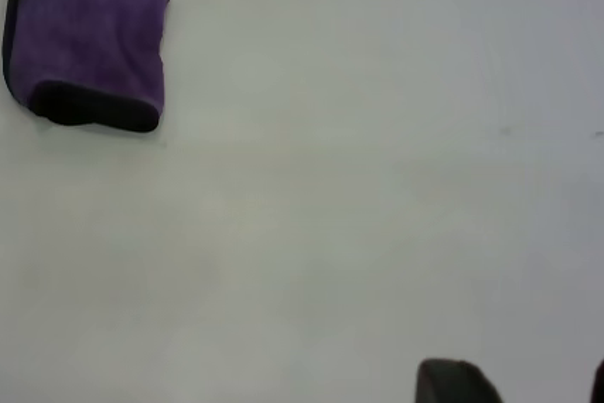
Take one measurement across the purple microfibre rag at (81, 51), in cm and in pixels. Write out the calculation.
True size ≈ 10.8 cm
Edge pixels: (2, 44), (160, 58)
Apparent size = √((160 − 2)² + (58 − 44)²) = 159 px
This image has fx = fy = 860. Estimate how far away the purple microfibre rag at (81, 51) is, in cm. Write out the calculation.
Distance = focal length × true size ÷ apparent size = 860 × 10.8 ÷ 159 = 58.4 cm
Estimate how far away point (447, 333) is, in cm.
49.1
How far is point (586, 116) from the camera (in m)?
0.565
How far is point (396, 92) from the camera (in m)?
0.575
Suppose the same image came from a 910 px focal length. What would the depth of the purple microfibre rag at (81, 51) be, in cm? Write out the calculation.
Distance = focal length × true size ÷ apparent size = 910 × 10.8 ÷ 159 = 61.8 cm
